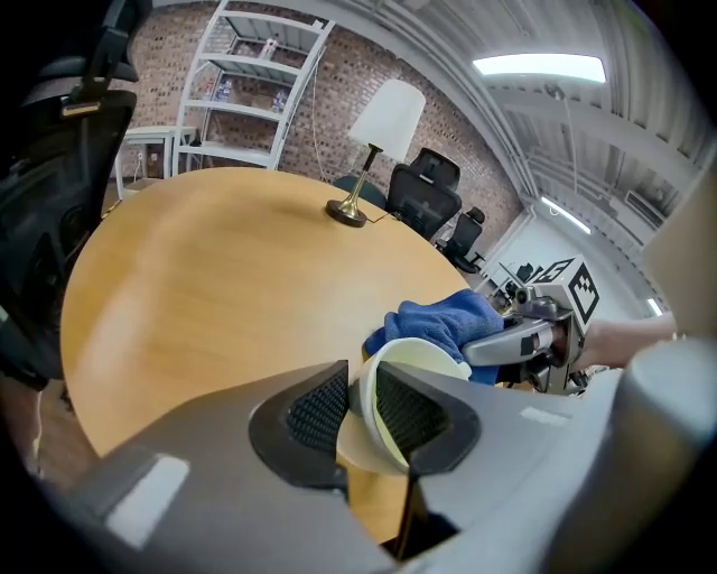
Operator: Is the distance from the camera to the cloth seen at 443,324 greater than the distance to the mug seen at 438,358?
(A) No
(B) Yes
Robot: (B)
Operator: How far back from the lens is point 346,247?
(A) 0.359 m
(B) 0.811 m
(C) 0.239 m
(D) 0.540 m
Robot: (A)
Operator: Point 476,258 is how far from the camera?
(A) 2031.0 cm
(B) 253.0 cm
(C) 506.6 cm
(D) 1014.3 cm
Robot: (B)
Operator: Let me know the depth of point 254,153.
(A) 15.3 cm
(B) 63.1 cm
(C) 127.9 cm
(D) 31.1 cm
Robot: (C)
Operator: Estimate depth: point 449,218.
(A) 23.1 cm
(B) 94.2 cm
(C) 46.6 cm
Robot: (B)
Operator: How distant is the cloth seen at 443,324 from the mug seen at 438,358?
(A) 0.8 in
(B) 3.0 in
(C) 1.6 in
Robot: (C)
